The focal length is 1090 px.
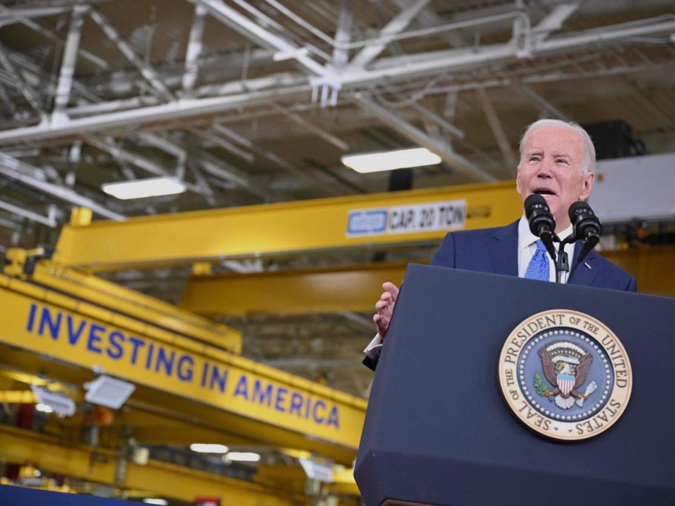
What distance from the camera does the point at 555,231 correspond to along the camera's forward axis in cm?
241

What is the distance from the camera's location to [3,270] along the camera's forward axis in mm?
10820

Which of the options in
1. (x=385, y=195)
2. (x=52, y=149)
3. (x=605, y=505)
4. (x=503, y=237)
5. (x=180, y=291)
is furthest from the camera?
(x=180, y=291)

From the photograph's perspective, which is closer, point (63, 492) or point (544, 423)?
point (544, 423)

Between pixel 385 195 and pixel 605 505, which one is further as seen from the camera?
pixel 385 195

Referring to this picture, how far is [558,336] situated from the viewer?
187cm

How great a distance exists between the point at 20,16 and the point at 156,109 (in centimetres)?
214

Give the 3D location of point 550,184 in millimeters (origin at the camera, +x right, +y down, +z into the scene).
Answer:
(469, -150, 2409)

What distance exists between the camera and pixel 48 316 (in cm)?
1078

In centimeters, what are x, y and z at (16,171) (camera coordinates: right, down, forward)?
(-413, -105, 1406)

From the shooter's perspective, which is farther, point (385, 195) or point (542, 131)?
point (385, 195)

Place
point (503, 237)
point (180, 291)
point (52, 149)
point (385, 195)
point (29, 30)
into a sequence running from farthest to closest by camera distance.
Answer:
point (180, 291) > point (52, 149) > point (29, 30) > point (385, 195) > point (503, 237)

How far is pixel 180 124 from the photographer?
11.6 m

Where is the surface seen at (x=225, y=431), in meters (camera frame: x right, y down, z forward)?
(-1.71, 2.73, 16.69)

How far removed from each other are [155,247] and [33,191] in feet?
14.5

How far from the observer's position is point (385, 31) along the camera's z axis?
399 inches

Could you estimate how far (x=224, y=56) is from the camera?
12.9m

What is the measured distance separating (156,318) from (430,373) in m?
10.6

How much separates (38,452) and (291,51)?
33.0 feet

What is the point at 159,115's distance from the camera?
37.0ft

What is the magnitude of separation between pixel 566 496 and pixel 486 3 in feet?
32.4

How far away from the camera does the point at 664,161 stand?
844cm

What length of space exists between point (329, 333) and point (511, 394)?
70.2 ft
